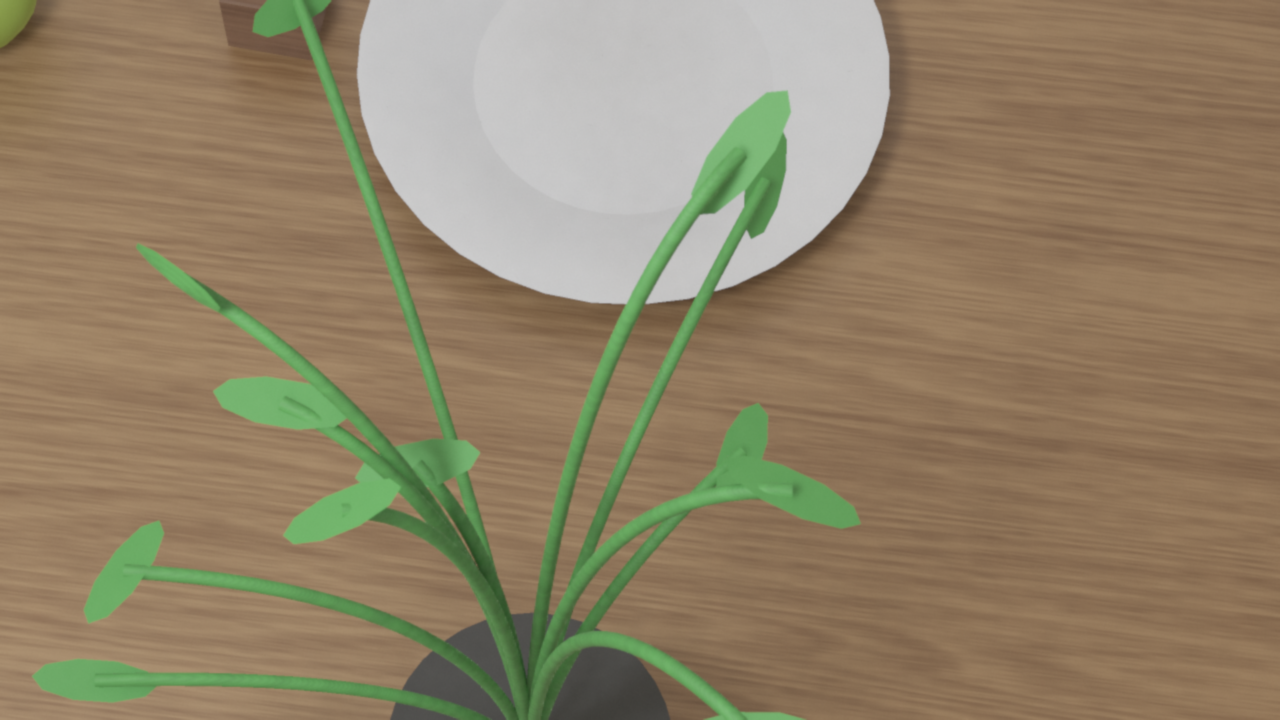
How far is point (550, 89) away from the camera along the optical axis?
1.022 metres

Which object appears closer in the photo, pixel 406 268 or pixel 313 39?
pixel 313 39

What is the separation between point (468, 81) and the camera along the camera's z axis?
3.351 ft

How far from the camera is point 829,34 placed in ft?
3.368

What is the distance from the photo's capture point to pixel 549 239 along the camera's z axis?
98.6 cm

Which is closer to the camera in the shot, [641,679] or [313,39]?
[313,39]

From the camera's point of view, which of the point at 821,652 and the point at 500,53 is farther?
the point at 500,53

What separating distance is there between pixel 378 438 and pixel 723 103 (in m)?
0.393

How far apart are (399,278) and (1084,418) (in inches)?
12.67

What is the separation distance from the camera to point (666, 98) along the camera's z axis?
3.352ft

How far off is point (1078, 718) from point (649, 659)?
1.084ft

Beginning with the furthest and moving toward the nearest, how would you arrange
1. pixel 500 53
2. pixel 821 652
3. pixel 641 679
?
1. pixel 500 53
2. pixel 821 652
3. pixel 641 679

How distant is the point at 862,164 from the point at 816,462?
118mm

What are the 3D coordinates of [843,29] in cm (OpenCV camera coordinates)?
(7.9, -12.8, 102.6)

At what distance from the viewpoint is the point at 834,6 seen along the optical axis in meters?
1.030

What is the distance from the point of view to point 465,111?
1.015 metres

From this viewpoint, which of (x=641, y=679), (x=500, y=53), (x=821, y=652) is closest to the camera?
(x=641, y=679)

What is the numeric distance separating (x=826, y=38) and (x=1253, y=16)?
0.569 ft

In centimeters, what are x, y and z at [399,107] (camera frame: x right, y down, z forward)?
(-9.2, -9.6, 100.5)

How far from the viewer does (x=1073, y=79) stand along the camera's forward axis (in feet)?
3.397

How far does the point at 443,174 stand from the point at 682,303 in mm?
103

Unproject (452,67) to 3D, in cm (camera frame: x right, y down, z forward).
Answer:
(-7.2, -11.3, 102.1)

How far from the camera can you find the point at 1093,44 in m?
1.042
